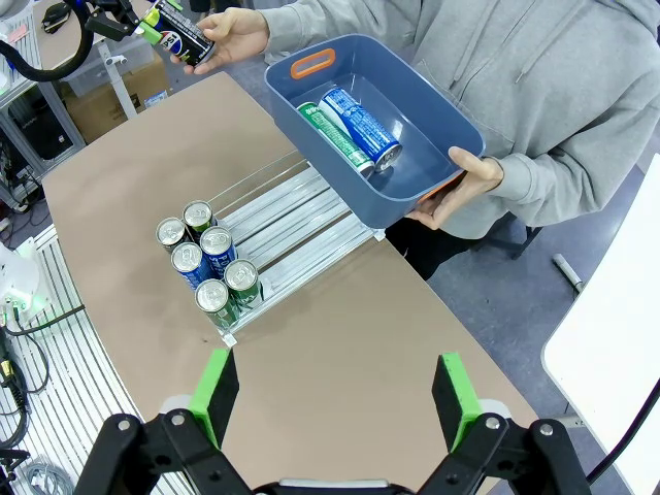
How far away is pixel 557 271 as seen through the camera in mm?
1818

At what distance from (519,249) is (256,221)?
151.4 centimetres

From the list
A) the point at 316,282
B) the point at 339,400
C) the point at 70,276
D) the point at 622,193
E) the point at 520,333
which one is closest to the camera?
the point at 339,400

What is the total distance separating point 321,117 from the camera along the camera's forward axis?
49.3 centimetres

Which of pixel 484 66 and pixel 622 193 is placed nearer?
pixel 484 66

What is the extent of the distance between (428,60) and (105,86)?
69.43 inches

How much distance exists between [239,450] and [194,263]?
33.3 cm

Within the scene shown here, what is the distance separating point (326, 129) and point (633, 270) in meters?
0.95

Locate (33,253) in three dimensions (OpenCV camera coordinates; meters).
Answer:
(-0.825, -0.007, 0.801)

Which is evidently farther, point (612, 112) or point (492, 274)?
point (492, 274)

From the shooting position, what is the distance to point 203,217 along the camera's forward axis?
1.996 ft

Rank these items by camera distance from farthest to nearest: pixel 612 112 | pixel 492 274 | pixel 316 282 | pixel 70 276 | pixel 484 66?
1. pixel 492 274
2. pixel 70 276
3. pixel 316 282
4. pixel 484 66
5. pixel 612 112

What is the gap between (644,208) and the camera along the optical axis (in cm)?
89.2

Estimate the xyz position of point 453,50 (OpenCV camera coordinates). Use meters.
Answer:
(0.204, -0.338, 0.522)

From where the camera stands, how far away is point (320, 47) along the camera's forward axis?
0.50 meters

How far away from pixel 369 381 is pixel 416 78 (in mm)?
510

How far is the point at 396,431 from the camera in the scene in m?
0.61

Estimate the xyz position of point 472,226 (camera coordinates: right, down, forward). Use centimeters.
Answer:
(31.1, -6.4, 76.3)

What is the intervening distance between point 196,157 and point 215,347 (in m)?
0.44

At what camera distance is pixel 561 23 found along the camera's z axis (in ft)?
1.20

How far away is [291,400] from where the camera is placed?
0.62 metres

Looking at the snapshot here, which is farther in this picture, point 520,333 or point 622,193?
point 622,193

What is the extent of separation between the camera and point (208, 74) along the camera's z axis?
2097 mm
